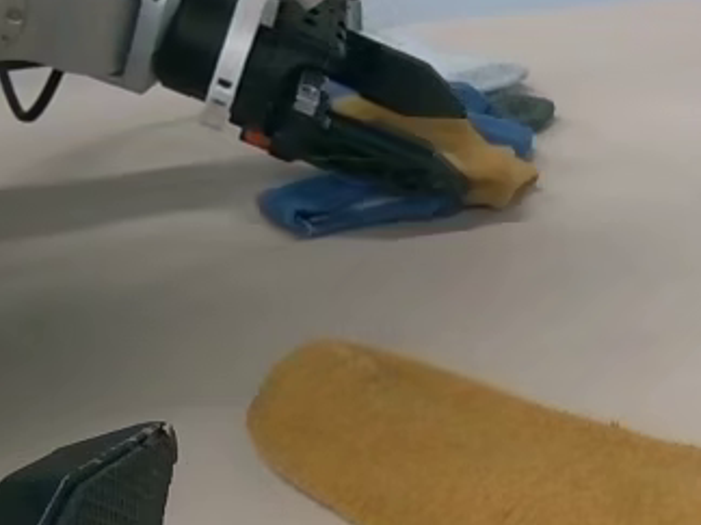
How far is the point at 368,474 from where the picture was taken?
0.236 meters

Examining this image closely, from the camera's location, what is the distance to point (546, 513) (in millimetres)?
215

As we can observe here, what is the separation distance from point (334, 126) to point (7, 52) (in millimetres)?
134

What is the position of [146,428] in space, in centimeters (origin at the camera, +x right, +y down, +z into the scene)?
(-2.3, 1.9, 9.5)

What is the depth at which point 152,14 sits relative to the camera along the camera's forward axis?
36.1 centimetres

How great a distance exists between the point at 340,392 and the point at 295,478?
4.0 cm

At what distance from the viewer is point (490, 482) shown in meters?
0.228

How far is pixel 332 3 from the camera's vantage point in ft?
1.198

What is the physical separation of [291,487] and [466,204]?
20.6cm

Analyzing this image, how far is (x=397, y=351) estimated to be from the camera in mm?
298

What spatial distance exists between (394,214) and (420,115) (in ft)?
0.157

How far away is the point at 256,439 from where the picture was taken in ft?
0.838

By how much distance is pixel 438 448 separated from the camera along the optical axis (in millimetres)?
243

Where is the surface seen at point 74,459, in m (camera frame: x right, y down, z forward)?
(-0.027, 0.019, 0.081)

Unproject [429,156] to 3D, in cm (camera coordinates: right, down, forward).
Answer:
(3.6, -4.7, 38.8)

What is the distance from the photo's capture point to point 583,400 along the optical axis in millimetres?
265

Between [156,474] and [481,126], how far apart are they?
0.379m
